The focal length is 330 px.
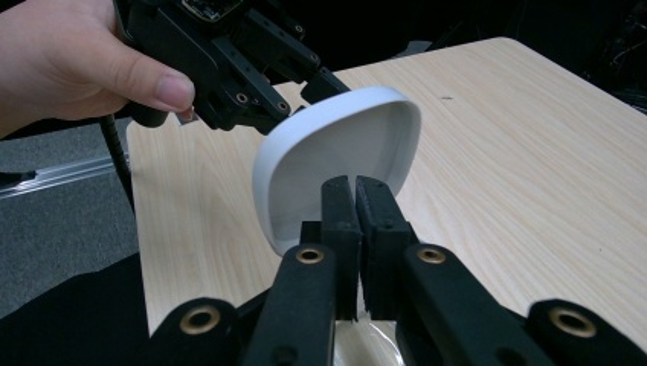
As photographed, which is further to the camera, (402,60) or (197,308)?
(402,60)

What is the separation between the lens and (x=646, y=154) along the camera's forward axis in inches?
14.50

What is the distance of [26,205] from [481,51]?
52.00 inches

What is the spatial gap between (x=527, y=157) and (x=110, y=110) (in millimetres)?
384

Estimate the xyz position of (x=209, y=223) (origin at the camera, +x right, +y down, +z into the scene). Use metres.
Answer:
(-0.100, 0.036, 0.292)

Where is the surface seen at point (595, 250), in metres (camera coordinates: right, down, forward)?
(0.236, 0.059, 0.285)

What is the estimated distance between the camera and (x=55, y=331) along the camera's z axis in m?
0.29

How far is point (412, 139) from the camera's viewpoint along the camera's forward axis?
14.5 centimetres

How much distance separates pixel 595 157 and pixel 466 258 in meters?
0.22

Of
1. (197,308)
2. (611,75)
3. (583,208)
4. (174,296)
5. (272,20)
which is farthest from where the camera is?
(611,75)

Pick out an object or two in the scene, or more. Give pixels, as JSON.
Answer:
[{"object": "clear container", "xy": [374, 339]}]

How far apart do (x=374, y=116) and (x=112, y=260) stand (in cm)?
103.5

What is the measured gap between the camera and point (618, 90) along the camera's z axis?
149.9 centimetres

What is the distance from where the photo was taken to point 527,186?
1.085ft

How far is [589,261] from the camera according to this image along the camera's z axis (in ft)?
0.91

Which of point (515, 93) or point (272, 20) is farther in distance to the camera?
point (515, 93)

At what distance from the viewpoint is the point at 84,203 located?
3.437 feet

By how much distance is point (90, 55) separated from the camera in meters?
0.15
